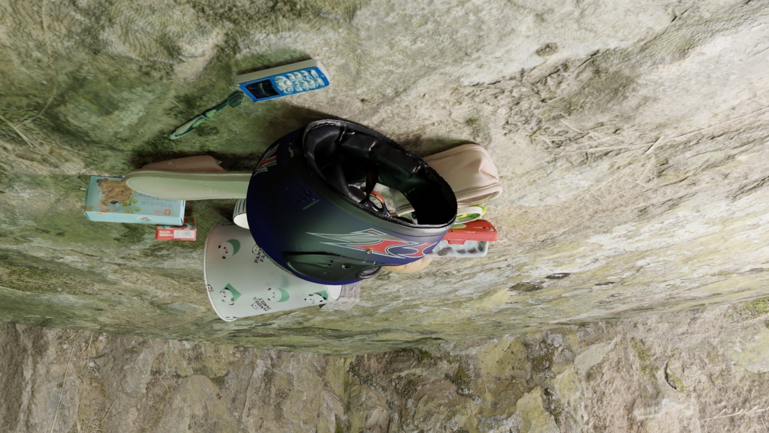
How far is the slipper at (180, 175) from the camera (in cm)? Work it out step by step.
Edges: (124, 180), (251, 176)
Physical size across the line of sight: about 22.9 cm
Apparent size = sqrt((251 - 124)^2 + (180 - 176)^2) = 127 px
Focal length: about 550 px
Distance = focal length * physical size / apparent size = 550 * 22.9 / 127 = 99.2 cm
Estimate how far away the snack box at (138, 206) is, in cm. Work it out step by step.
Edges: (85, 197), (185, 205)
Physical size across the line of sight: about 19.3 cm
Apparent size = sqrt((185 - 85)^2 + (205 - 197)^2) = 100 px
Distance = focal length * physical size / apparent size = 550 * 19.3 / 100 = 106.2 cm
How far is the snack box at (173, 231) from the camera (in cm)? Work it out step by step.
Edges: (155, 228), (196, 229)
Physical size across the line of sight: about 8.6 cm
Apparent size = sqrt((196 - 155)^2 + (229 - 228)^2) = 41 px
Distance = focal length * physical size / apparent size = 550 * 8.6 / 41 = 115.4 cm
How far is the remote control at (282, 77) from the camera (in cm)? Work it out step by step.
Edges: (240, 89), (326, 70)
Physical size across the line of sight: about 12.0 cm
Apparent size = sqrt((326 - 240)^2 + (89 - 70)^2) = 88 px
Distance = focal length * physical size / apparent size = 550 * 12.0 / 88 = 75.0 cm
